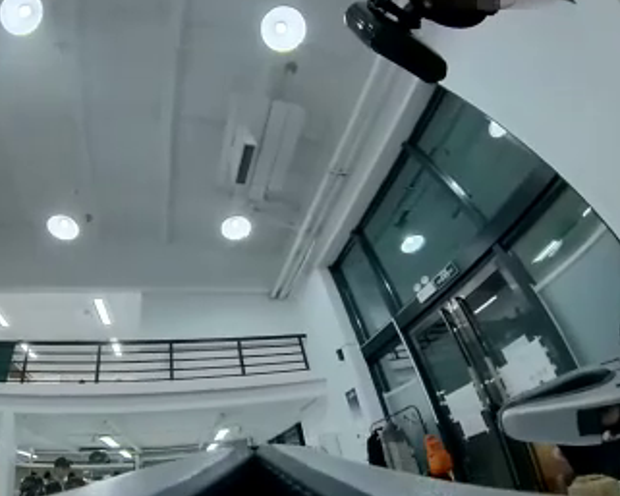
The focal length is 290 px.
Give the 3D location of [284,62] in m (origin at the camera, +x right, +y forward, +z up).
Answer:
(-0.279, 4.178, 2.753)

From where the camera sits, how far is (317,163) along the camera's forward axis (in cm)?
563.5

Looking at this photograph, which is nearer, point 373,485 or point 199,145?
point 373,485

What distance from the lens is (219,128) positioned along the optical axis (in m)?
4.616

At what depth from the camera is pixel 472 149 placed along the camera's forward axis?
4.592 metres

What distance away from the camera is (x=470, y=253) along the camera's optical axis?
4469mm

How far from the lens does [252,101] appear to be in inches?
175.08

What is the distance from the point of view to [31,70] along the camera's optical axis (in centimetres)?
279.6

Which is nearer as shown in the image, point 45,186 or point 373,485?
point 373,485

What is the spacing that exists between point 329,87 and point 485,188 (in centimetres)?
281.4

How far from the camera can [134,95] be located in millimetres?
3743

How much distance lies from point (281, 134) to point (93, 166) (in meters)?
3.188

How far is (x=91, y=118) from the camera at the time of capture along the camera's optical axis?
3.681m

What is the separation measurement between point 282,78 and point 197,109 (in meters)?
1.354

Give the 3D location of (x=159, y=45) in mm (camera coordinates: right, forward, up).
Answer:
(-1860, 3413, 2852)

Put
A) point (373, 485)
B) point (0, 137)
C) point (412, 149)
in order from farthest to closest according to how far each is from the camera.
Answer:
point (412, 149)
point (0, 137)
point (373, 485)

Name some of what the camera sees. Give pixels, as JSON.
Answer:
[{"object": "railed mezzanine", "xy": [112, 359]}]

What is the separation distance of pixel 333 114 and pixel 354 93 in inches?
19.20
